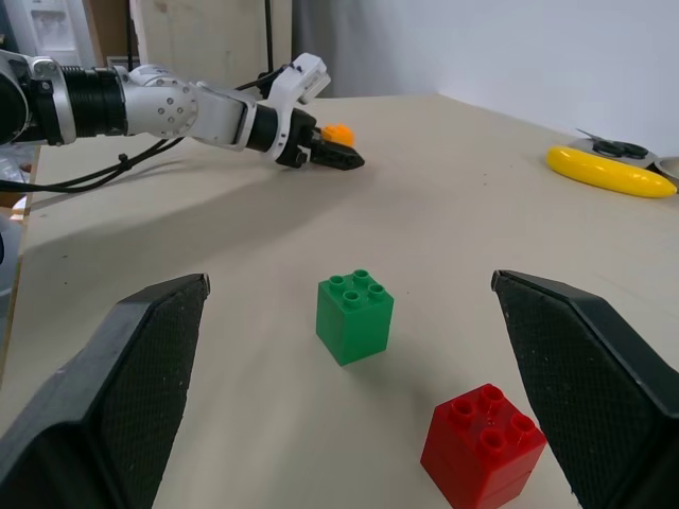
Q1. What depth does the camera see the orange cube at pixel (x=340, y=134) at?
A1. 19.8 inches

Q2. What depth does the camera see the point at (x=131, y=173) at?
A2. 17.6 inches

Q3. What depth does the camera see the point at (x=359, y=150) at?
A3. 22.7 inches

Q4. What depth does the camera see the point at (x=563, y=152) at?
A4. 21.7 inches

